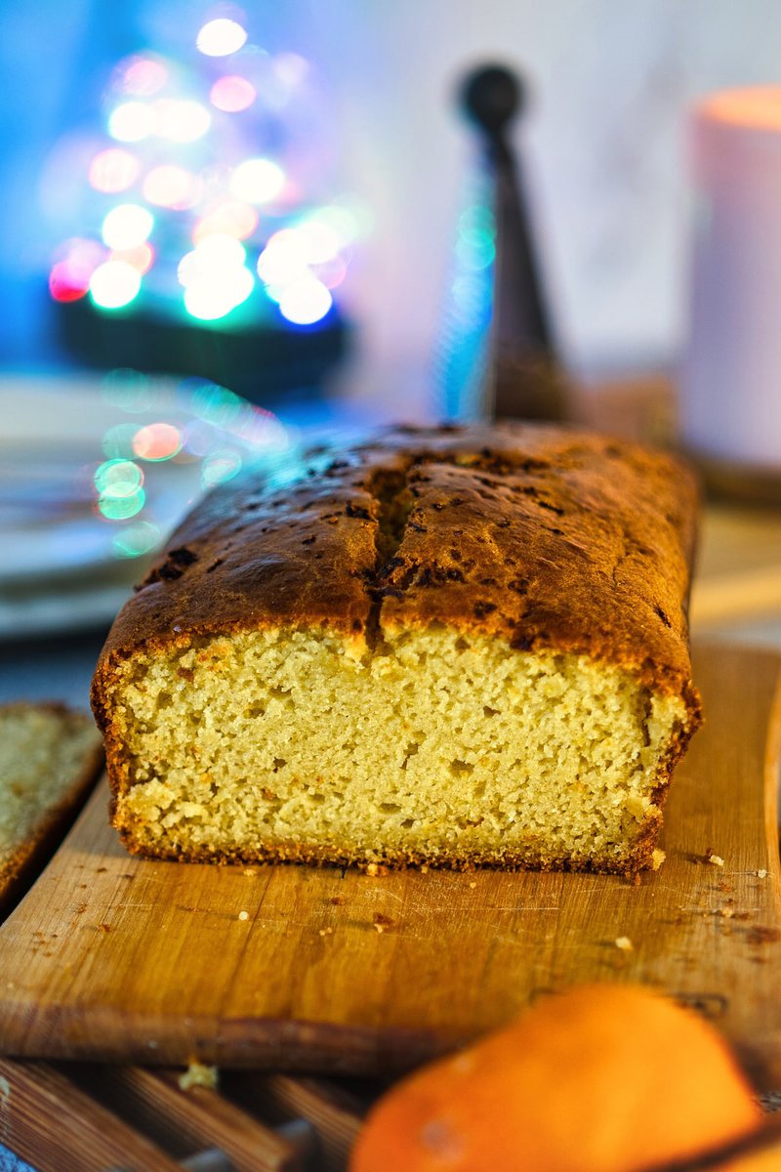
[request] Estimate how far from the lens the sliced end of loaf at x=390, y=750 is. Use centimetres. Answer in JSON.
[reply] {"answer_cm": 35.0}
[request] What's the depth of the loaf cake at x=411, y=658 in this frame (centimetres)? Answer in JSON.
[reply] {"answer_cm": 34.0}
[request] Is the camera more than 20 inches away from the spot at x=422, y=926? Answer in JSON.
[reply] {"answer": false}
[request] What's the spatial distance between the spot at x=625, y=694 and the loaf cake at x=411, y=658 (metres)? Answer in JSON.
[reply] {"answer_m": 0.039}
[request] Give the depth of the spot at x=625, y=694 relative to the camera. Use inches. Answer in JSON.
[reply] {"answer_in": 13.4}
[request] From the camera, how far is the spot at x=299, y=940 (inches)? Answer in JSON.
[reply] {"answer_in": 13.0}
